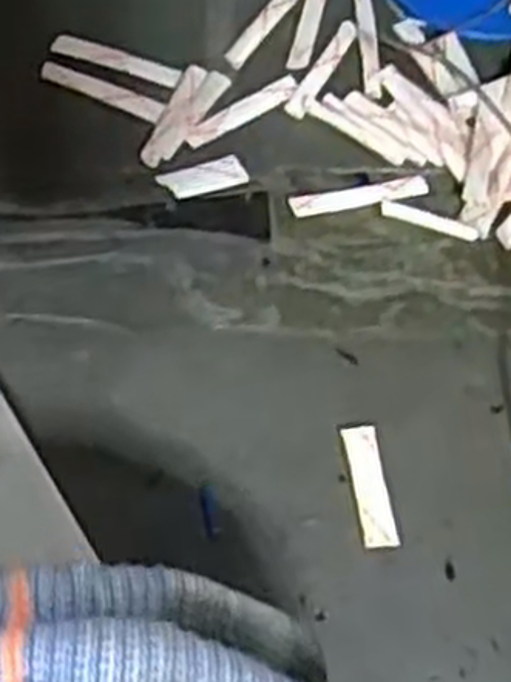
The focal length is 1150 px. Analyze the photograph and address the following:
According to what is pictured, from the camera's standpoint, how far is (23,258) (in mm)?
270

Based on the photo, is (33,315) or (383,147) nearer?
(33,315)

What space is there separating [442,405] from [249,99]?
9.1 cm

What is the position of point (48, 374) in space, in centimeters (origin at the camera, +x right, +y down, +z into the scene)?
(-4.8, 0.8, 26.2)

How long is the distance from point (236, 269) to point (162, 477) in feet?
0.175

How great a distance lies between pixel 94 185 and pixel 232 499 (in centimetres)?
8.4

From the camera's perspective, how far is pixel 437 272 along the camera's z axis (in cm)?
28.0

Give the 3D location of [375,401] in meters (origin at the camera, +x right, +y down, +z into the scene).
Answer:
(0.027, 0.014, 0.265)

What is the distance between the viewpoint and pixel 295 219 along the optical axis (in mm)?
282

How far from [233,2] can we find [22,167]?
0.238 feet

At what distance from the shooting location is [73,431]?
10.22 inches

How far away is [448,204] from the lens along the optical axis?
28.8 centimetres

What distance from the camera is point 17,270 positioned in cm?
26.9

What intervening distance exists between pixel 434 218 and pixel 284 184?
3.8 centimetres

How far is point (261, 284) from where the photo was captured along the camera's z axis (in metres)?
0.273

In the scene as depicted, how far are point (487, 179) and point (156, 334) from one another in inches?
3.54

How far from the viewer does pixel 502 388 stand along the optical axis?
0.894ft

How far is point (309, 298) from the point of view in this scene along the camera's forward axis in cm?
27.3

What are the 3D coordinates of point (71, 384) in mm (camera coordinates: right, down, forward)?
(-42, 10, 262)

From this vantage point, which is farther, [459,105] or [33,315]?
[459,105]
